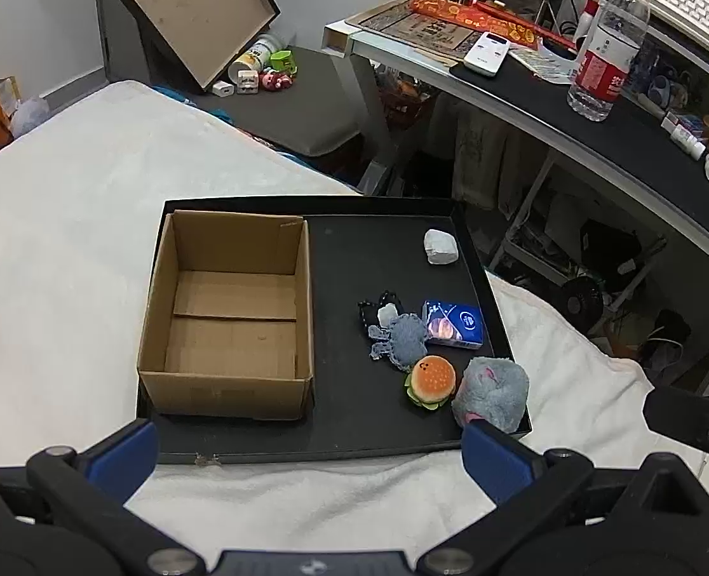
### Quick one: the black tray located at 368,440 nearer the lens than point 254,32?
Yes.

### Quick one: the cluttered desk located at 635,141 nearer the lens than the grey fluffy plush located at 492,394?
No.

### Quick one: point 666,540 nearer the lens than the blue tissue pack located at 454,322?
Yes.

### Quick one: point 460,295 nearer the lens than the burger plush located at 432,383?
No.

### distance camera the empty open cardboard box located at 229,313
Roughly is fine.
~53cm.

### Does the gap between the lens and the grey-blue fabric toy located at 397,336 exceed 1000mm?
No.

